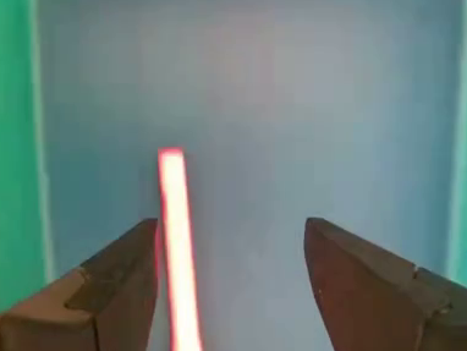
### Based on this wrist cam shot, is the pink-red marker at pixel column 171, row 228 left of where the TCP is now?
yes

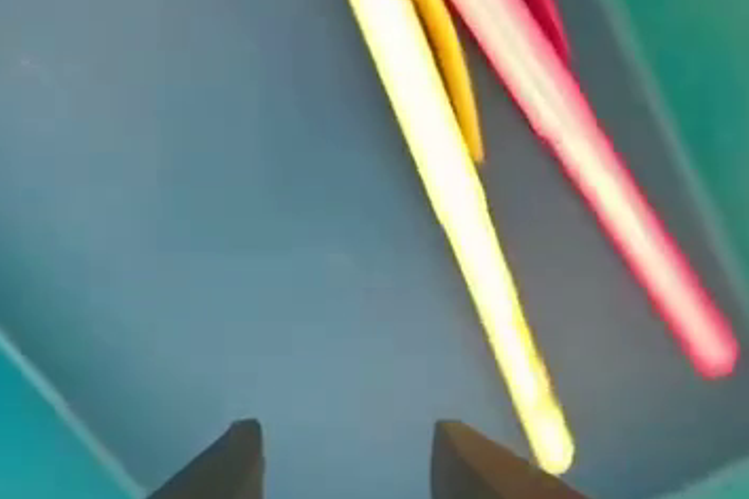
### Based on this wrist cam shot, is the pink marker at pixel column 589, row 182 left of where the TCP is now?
no

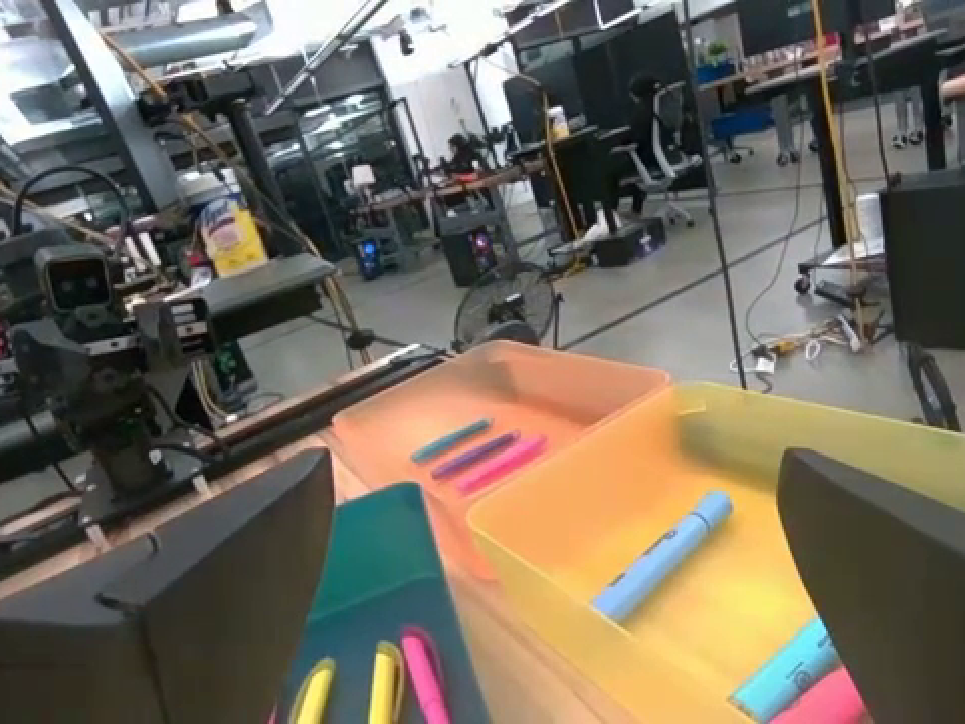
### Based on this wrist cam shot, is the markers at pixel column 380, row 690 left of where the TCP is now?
yes

